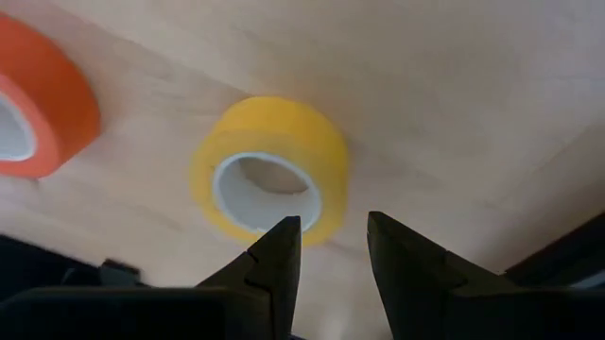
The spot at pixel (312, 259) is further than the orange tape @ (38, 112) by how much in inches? 2.8
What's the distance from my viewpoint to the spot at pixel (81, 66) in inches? 4.9
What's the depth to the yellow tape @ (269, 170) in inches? 5.5
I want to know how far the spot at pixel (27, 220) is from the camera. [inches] 8.4
